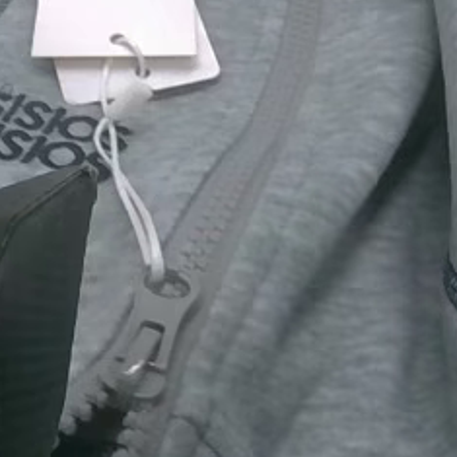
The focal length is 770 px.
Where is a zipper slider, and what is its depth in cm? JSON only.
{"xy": [133, 374], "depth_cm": 12.4}
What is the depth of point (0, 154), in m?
0.156
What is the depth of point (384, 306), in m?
0.147
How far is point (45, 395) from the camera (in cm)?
8.0
